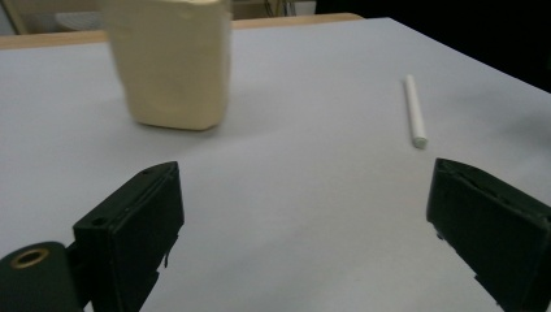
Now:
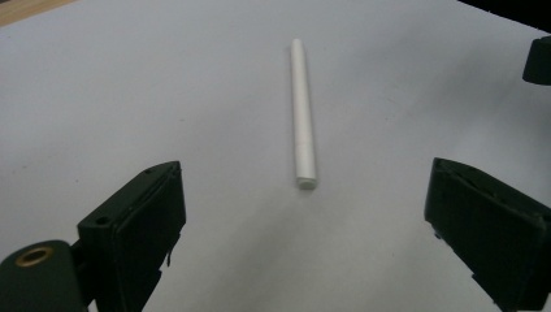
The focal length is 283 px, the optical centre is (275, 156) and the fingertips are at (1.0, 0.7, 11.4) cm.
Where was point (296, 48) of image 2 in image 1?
[410, 80]
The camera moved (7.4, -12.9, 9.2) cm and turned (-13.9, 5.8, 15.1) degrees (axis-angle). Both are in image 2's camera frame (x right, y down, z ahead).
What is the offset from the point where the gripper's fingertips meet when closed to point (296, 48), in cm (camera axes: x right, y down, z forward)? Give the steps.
Same point in image 1: (410, 80)
Lens distortion: small
Corrected for the turn = (410, 80) rotated by (13.9, -5.8, -15.1) degrees = (355, -28)
Parallax in y = -28 - 48 = -76 px
Pixels from centre = -28 - 156 = -184 px
Depth = (focal length * move down - pixels from centre * move ahead) / parallax = (283 * (-12.9) - (-184) * 9.2) / (-76) = (-3650.7 - (-1692.8)) / (-76) = -1957.9 / (-76) = 25.8 cm
Right of the camera = (x - centre x) * depth / focal length = (296 - 275) * 25.8 / 283 = 1.9 cm
Down from the camera = (y - centre y) * depth / focal length = (48 - 156) * 25.8 / 283 = -9.8 cm
Offset = (right, down, depth) - fingertips = (1.9, -9.8, 25.8) - (1.0, 0.7, 11.4) = (0.9, -10.5, 14.4) cm
Would closing now pinch that exact spot? no
